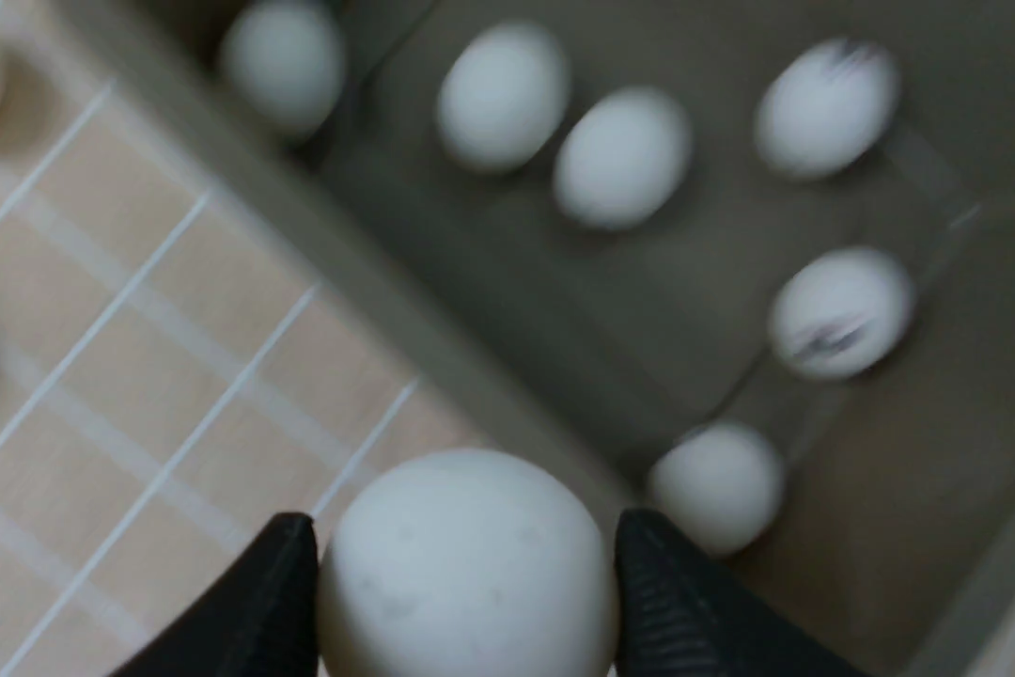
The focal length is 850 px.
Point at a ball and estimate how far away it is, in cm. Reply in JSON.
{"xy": [469, 581], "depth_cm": 9.7}
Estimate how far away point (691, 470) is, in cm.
28.5
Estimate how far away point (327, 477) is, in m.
0.291
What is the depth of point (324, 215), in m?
0.207
